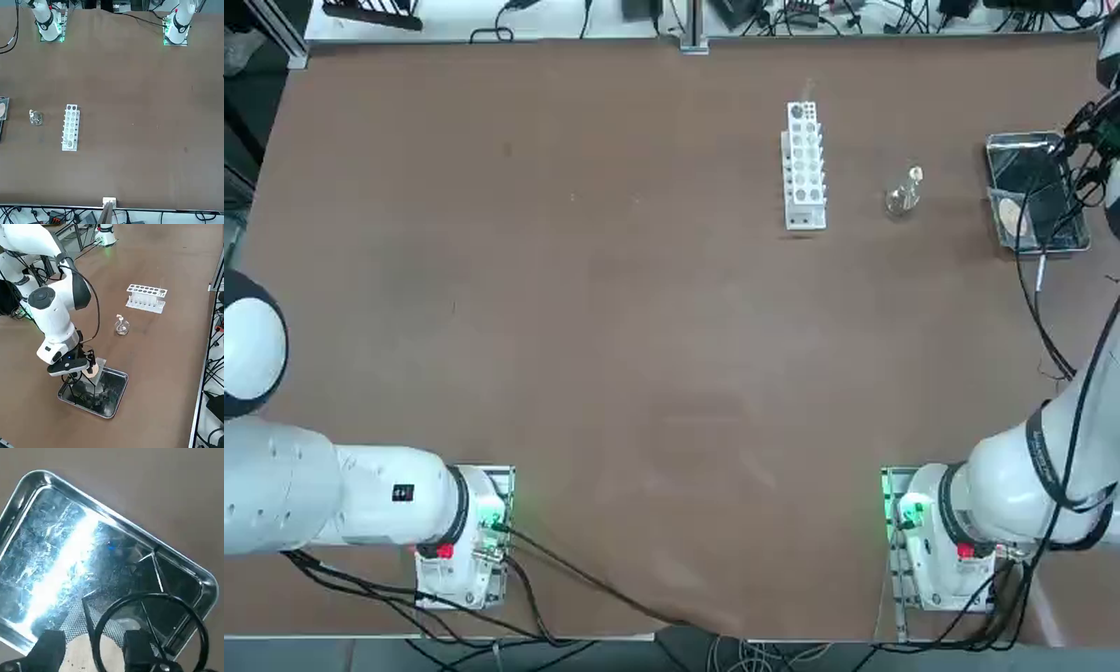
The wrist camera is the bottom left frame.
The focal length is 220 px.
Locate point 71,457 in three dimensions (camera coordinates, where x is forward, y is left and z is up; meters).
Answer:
(0.261, 0.048, 0.123)

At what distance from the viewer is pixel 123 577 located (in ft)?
0.879

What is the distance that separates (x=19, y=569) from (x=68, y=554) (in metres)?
0.067

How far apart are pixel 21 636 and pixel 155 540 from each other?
8.31 inches

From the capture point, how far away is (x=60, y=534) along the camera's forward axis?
267mm

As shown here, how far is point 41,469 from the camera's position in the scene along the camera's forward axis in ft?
0.863

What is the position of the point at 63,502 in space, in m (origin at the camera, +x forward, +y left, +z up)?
(0.263, 0.060, 0.070)

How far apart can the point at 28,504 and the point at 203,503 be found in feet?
0.694

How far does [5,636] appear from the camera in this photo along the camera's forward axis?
0.263 metres

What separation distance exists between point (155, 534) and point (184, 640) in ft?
0.447

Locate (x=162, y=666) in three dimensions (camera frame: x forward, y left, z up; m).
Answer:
(0.097, -0.023, -0.049)

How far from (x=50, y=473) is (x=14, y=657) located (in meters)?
0.239

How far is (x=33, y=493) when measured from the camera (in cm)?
26.0

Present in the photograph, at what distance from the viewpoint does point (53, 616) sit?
0.273 m

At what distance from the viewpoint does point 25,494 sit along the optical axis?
254mm

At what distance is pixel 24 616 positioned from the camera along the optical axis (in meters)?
0.273

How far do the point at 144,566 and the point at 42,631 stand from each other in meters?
0.156

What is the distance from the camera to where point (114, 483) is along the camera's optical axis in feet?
0.860
